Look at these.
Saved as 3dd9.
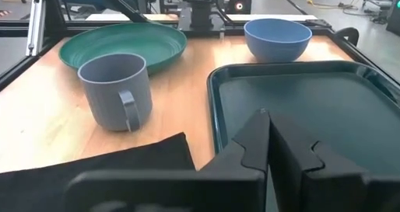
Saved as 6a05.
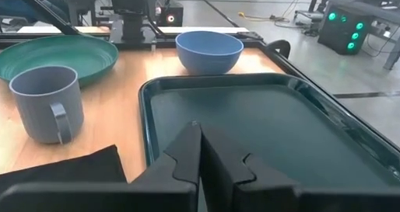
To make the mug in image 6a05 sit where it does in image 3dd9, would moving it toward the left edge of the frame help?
no

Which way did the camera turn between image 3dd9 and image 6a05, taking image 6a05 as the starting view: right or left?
left

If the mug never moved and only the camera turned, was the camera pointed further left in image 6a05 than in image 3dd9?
no

